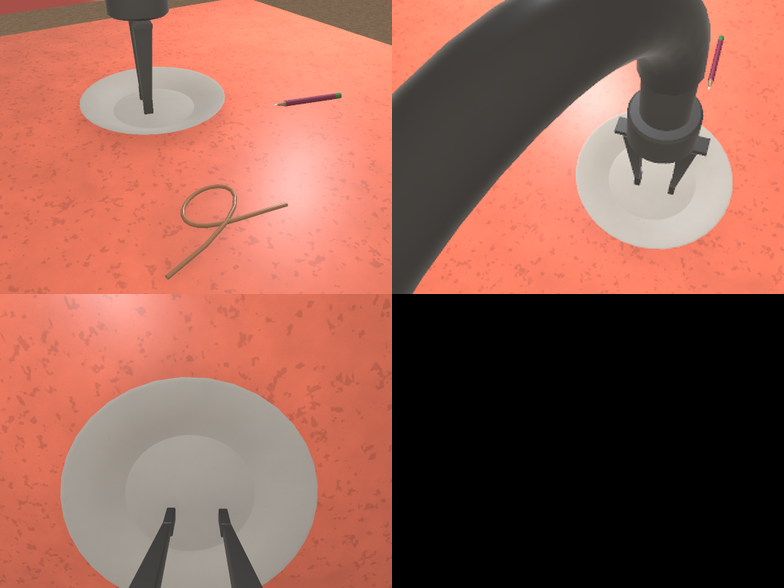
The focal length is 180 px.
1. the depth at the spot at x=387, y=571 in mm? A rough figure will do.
About 200 mm.
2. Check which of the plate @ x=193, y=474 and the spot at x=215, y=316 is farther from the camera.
My answer is the plate @ x=193, y=474.
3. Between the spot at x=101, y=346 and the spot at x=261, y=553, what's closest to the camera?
It's the spot at x=101, y=346.
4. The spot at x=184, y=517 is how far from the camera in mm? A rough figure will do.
174 mm, roughly.
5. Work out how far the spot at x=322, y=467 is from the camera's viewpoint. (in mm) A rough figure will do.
About 168 mm from the camera.
